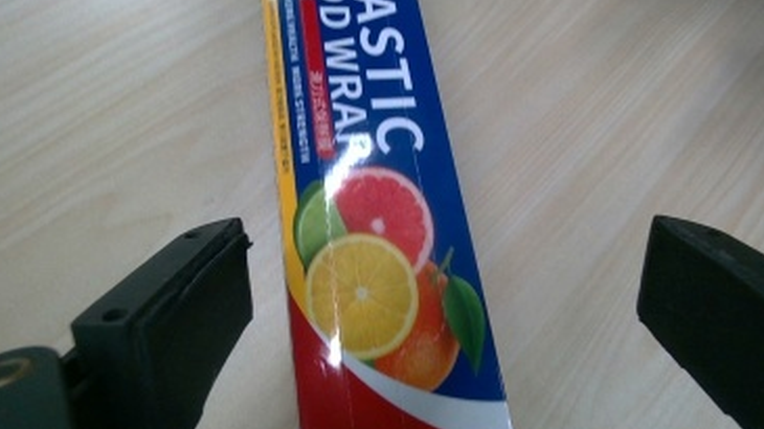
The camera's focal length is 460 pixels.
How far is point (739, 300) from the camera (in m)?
0.070
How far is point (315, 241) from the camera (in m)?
0.120
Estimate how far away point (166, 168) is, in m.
0.175
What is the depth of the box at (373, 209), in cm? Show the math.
True size: about 5.0 cm
Endpoints: (283, 218), (460, 201)
Size in pixels = sqrt((460 - 283)^2 + (218 - 201)^2) = 178 px
Depth = focal length * true size / size in pixels = 460 * 5.0 / 178 = 12.9 cm
